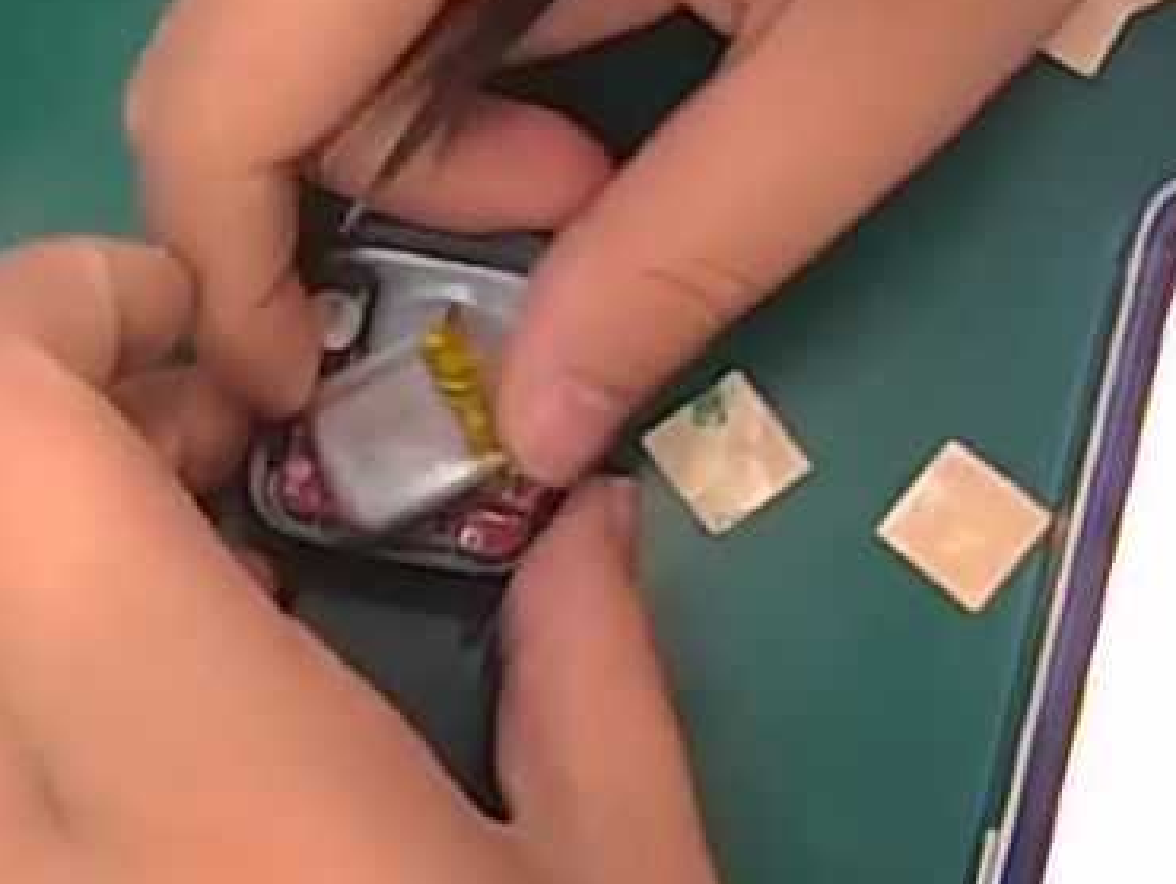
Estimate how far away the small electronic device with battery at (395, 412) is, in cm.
23.5
